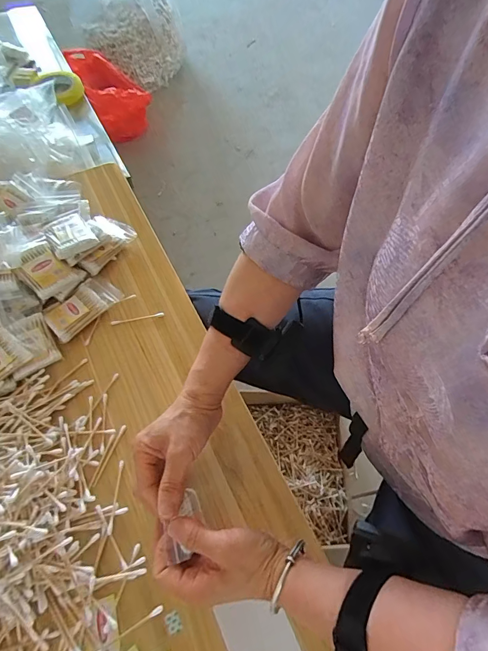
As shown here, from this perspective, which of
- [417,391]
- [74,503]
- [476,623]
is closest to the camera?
[417,391]

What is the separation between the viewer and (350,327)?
31.3 cm

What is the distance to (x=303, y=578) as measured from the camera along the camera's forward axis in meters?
0.336

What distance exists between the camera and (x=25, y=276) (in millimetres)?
515

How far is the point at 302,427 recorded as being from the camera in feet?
3.086

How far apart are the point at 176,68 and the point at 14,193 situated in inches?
46.79

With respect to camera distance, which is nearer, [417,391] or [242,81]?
[417,391]

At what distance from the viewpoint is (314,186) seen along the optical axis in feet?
0.999

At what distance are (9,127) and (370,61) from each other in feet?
2.226

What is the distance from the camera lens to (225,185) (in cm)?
130.6

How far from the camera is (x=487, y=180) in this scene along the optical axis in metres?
0.161

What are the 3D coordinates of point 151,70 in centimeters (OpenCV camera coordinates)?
(-35.1, -98.6, 140.6)

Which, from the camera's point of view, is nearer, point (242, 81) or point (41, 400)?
point (41, 400)

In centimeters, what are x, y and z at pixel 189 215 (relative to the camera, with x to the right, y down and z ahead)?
(-17.7, -37.5, 126.0)

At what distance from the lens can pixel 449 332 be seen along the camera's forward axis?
7.81 inches

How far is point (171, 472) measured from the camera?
373 mm

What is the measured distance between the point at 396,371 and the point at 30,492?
1.277 feet

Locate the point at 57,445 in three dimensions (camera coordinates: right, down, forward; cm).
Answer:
(-21.0, 13.3, 46.5)

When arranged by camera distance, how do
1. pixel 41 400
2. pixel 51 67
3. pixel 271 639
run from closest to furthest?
pixel 271 639
pixel 41 400
pixel 51 67

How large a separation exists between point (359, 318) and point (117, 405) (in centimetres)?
33.1

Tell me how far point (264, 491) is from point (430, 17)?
45.0cm

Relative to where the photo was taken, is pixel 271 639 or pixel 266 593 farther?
pixel 271 639

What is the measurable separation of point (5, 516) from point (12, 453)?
6.3 centimetres
